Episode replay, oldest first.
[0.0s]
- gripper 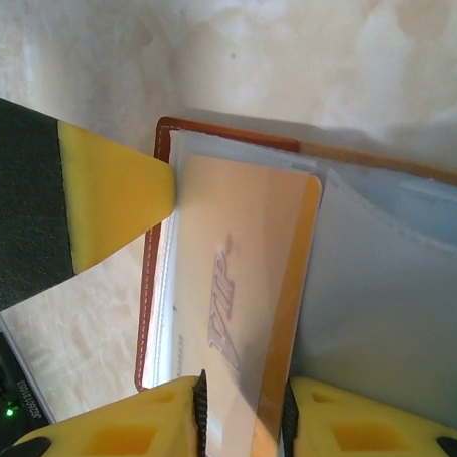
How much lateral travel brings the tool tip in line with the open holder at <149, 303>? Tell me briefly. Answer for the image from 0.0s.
I'd say 3.6 centimeters left.
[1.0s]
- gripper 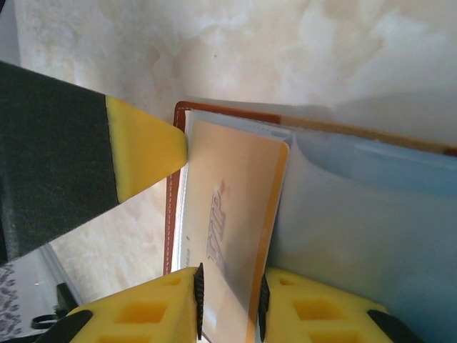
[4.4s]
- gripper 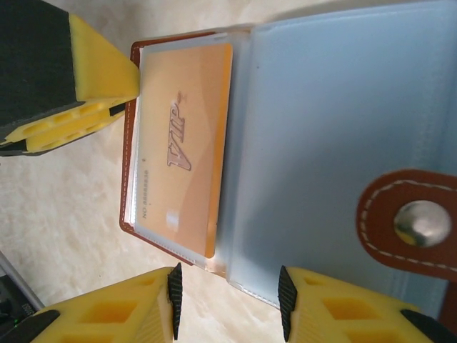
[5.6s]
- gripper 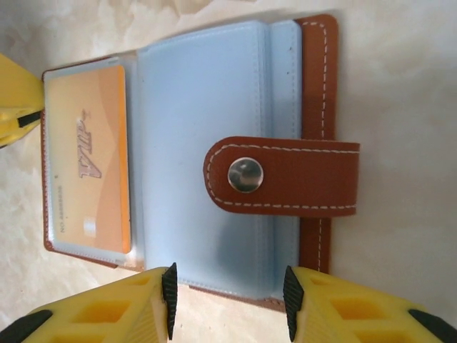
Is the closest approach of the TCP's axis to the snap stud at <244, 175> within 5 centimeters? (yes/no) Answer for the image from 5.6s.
Yes.
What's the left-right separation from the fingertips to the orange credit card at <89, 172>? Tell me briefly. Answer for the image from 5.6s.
For the orange credit card at <89, 172>: 6.8 centimeters left.
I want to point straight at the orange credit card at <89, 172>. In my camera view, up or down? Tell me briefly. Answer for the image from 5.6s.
Nudge it up.
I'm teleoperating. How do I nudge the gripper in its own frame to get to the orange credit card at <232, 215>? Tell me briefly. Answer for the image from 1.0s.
Should be 0.1 centimeters right, 1.7 centimeters up and 1.4 centimeters forward.
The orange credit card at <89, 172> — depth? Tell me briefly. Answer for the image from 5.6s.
Looks like 13.7 centimeters.
